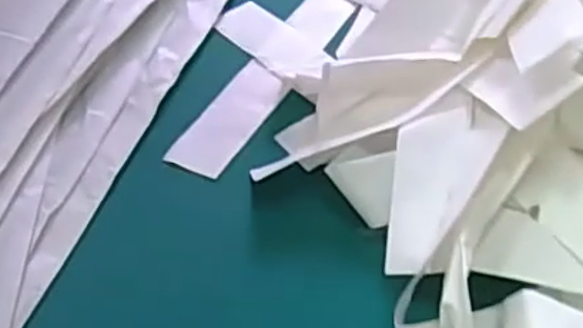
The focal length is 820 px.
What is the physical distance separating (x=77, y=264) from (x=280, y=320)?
5.29 inches

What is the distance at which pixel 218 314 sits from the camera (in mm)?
486

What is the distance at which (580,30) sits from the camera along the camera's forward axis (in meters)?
0.450

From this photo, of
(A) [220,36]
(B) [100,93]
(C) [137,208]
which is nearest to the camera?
(C) [137,208]

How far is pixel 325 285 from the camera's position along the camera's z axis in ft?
1.626

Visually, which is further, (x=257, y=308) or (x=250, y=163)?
(x=250, y=163)

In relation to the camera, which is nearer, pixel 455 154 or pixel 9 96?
pixel 455 154

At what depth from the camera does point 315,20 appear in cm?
69.1

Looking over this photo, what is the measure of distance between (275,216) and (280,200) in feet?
0.045

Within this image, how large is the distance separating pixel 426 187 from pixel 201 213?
5.92 inches

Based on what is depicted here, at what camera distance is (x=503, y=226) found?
0.473 meters

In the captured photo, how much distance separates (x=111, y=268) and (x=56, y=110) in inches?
5.45

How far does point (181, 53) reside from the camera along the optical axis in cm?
65.6

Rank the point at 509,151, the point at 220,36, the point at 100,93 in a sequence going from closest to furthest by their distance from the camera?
1. the point at 509,151
2. the point at 100,93
3. the point at 220,36

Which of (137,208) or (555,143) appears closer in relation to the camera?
(555,143)

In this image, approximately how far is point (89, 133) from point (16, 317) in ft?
0.506

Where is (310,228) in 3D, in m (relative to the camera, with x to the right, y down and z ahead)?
(0.012, 0.042, 0.527)

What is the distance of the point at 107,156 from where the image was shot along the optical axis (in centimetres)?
57.8

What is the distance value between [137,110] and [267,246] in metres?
0.162

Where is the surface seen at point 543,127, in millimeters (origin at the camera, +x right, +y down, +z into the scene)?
(151, -22, 492)

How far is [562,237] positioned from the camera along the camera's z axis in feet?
1.514

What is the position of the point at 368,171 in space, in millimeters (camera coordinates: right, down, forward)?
(49, 5, 519)

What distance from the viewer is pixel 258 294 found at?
0.496 meters
